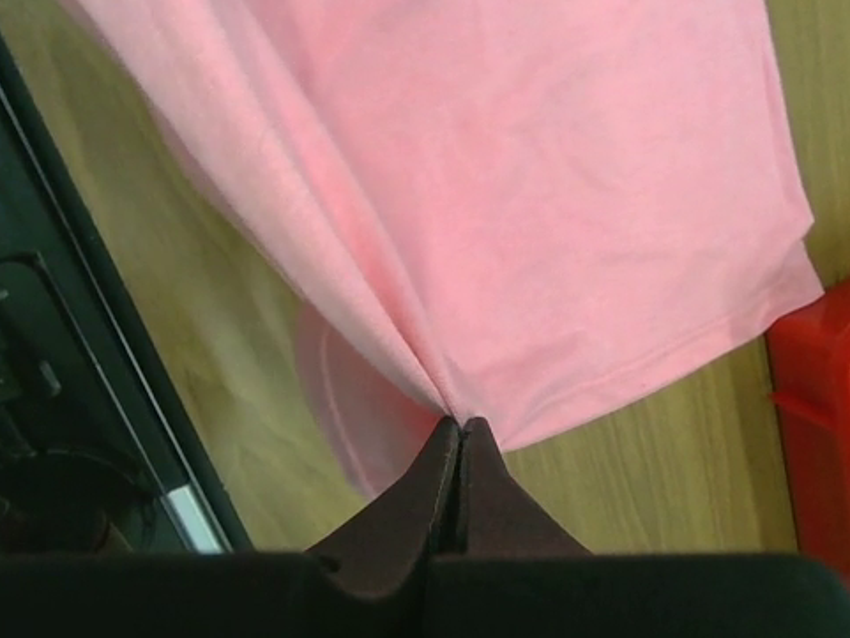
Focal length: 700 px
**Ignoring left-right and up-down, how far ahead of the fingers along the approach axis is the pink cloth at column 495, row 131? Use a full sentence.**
The pink cloth lies ahead of the gripper tips, along the gripper axis, by 7.1 inches.

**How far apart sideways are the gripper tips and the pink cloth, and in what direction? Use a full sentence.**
Seen from the wrist camera, the pink cloth is offset from the fingertips by 0.4 inches to the right.

